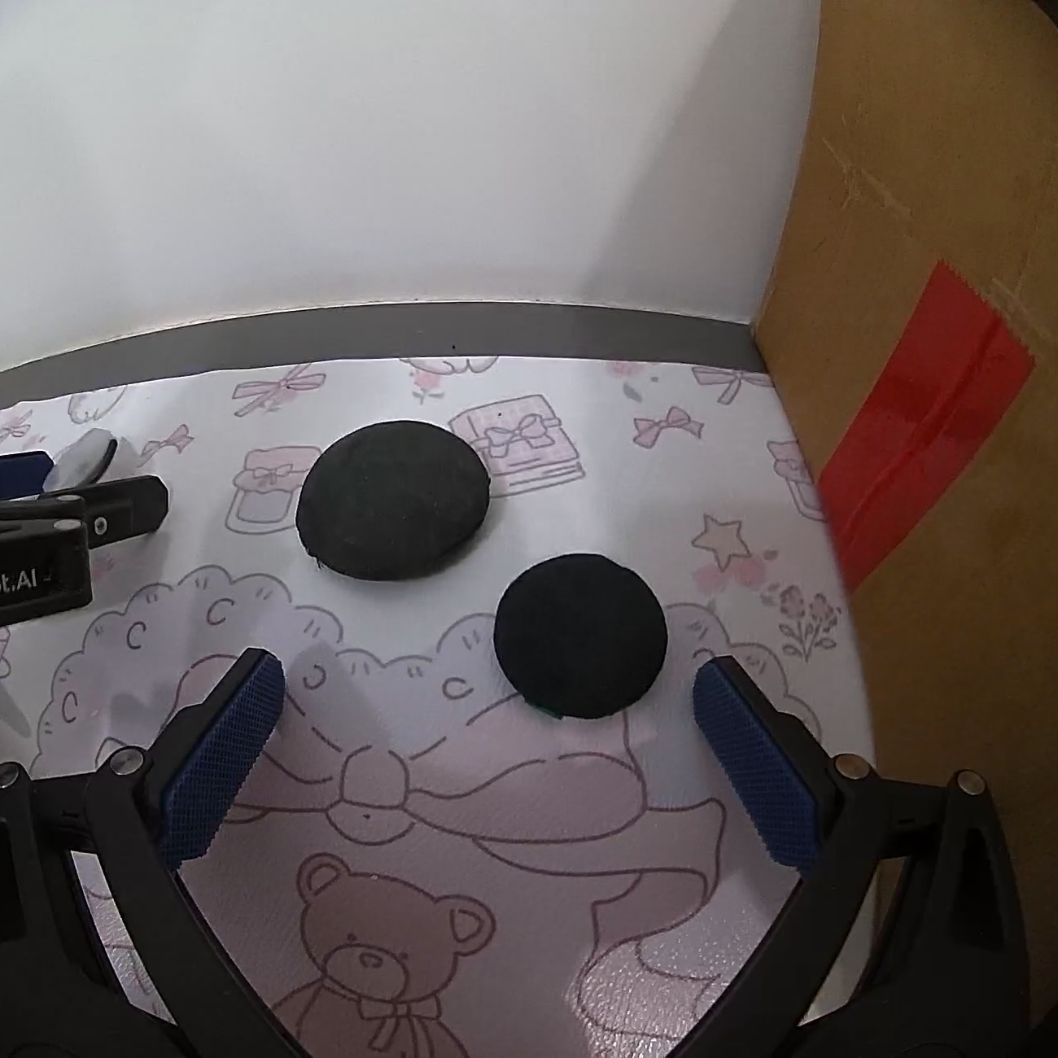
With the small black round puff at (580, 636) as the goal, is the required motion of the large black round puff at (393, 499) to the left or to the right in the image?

right

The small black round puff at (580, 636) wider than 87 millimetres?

Nope.

